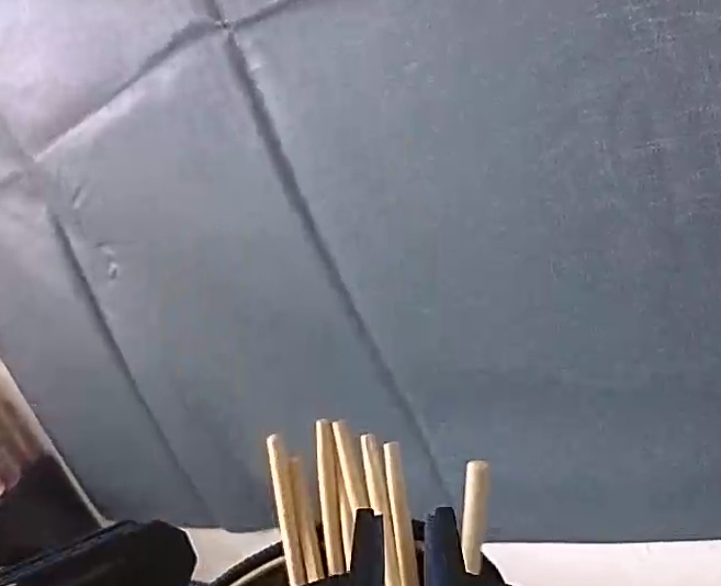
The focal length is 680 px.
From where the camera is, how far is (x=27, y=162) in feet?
1.284

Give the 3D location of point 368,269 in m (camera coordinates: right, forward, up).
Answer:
(0.004, 0.314, 0.011)

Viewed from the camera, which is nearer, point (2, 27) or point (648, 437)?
point (648, 437)

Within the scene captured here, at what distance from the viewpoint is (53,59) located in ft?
1.119

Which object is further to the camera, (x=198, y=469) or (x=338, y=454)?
(x=198, y=469)

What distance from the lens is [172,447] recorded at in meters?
0.465

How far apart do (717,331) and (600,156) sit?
3.45 inches

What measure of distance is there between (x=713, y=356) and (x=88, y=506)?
1.854ft

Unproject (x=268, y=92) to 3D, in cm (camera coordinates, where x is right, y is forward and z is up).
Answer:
(-4.1, 29.2, 9.0)

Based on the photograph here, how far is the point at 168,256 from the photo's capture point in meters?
0.370

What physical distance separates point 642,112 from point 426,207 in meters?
0.100

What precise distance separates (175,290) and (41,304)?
149mm

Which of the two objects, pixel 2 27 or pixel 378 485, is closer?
pixel 378 485

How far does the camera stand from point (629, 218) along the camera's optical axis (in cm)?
24.7

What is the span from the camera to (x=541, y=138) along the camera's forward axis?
0.816 feet

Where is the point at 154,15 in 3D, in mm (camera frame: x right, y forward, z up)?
(-100, 298, 136)

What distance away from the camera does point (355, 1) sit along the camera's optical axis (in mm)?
255

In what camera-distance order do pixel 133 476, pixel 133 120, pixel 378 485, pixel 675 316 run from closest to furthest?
pixel 378 485 → pixel 675 316 → pixel 133 120 → pixel 133 476

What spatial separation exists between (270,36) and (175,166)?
0.093 meters

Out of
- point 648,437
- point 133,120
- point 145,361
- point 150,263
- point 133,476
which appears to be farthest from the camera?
point 133,476

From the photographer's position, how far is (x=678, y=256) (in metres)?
0.244

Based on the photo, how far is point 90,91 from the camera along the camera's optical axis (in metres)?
0.339

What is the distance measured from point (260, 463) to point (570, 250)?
25.6 centimetres
